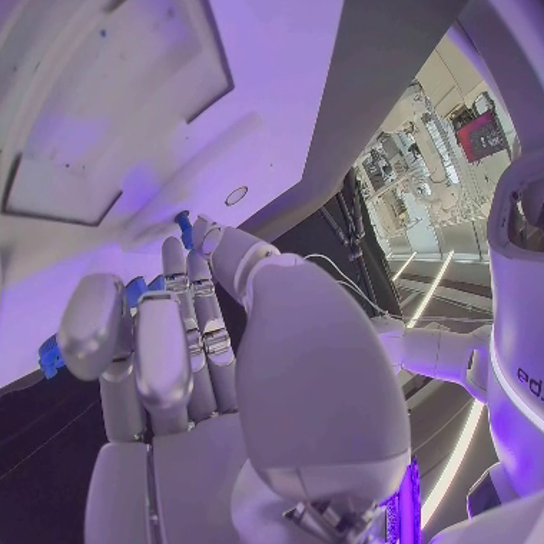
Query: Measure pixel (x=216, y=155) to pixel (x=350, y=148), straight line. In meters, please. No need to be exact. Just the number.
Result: 0.24
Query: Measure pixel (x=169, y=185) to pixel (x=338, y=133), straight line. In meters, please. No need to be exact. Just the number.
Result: 0.18
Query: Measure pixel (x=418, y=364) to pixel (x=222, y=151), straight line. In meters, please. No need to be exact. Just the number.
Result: 0.51
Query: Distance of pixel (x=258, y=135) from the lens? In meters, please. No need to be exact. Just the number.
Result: 0.11
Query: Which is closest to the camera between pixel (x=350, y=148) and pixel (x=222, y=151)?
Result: pixel (x=222, y=151)
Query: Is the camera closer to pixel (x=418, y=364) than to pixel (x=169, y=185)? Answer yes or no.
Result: no
